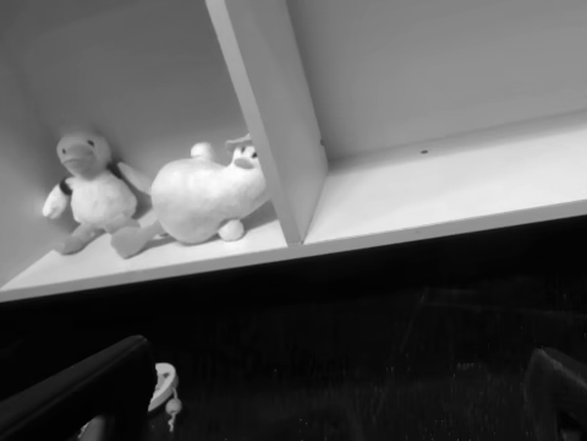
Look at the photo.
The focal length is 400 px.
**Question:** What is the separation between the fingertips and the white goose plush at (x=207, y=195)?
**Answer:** 274 mm.

